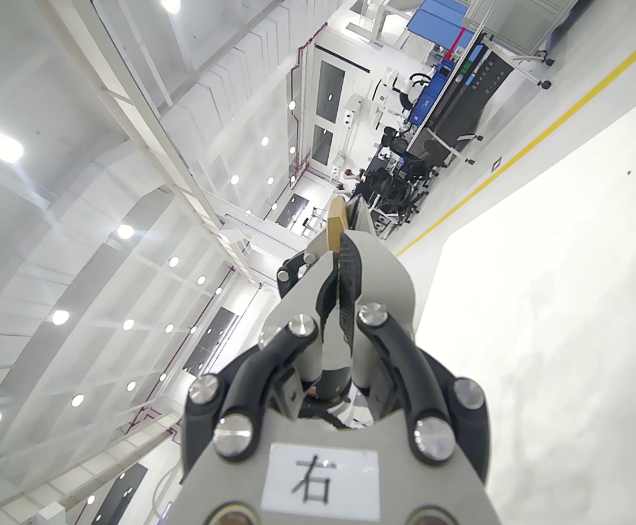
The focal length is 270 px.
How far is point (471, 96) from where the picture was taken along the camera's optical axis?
2.46 m

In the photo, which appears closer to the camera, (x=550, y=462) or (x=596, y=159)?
(x=550, y=462)

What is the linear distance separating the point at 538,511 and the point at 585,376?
121 millimetres

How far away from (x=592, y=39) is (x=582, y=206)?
7.944ft

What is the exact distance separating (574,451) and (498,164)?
8.637 ft

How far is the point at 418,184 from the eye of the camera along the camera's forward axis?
4.44 m

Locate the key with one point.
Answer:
(329, 297)

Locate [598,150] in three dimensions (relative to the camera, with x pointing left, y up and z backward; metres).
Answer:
(-0.349, 0.138, -0.297)

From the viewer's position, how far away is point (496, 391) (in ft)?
1.03

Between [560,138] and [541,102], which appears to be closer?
[560,138]

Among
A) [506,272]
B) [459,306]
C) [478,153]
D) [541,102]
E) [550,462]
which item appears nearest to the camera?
[550,462]

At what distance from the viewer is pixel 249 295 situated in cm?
677.3

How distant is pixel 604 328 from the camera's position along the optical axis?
22.0 centimetres

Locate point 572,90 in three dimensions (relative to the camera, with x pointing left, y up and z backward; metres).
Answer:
(-1.685, 1.132, -1.563)

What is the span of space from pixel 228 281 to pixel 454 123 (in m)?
5.80

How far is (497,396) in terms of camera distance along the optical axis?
0.31 m

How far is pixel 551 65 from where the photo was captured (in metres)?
1.95

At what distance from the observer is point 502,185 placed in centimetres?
200.3
